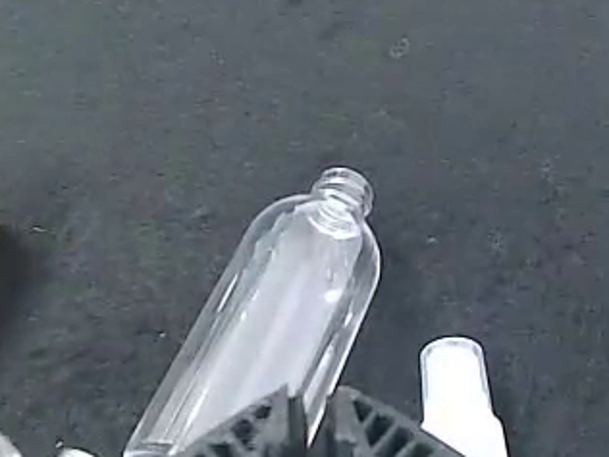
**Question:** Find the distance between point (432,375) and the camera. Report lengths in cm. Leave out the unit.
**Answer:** 22.6

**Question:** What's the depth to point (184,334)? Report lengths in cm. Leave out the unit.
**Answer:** 26.3

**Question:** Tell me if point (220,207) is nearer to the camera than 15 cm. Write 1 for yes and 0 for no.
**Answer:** 0

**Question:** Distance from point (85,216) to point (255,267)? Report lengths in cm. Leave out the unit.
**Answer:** 8.2

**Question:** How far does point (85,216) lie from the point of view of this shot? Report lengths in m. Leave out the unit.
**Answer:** 0.301

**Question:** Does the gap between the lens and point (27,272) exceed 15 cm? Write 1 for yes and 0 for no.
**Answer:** 1

